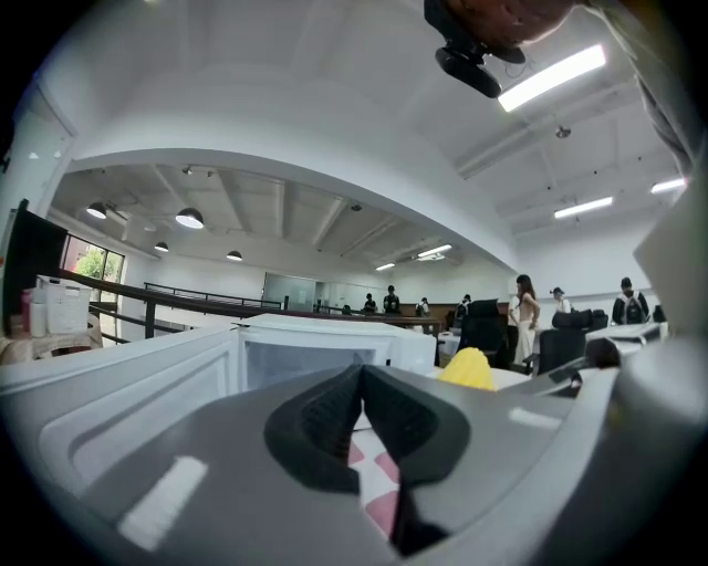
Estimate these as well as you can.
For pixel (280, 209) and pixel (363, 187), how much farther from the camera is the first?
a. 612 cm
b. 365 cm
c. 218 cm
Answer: c.
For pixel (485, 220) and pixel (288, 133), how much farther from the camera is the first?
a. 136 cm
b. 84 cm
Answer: a.
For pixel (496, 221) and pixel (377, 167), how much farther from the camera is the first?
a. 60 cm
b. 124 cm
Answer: b.
